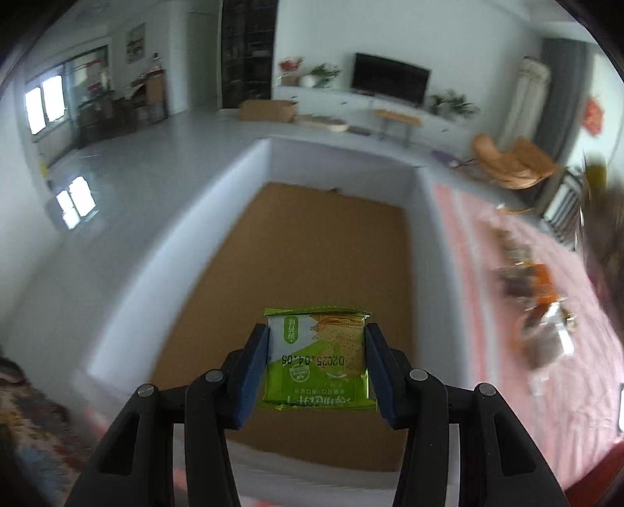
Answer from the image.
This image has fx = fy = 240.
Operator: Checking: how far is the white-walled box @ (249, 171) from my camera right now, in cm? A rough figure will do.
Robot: Approximately 38 cm.
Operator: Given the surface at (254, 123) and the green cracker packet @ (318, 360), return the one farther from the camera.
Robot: I'd go with the surface at (254, 123).
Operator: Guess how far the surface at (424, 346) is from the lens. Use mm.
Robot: It's 246 mm away.
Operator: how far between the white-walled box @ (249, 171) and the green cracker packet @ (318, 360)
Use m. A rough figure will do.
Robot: Approximately 0.36 m.
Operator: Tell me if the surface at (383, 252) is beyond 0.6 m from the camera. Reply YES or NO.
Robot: NO
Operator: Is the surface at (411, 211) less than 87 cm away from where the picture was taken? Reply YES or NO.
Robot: YES
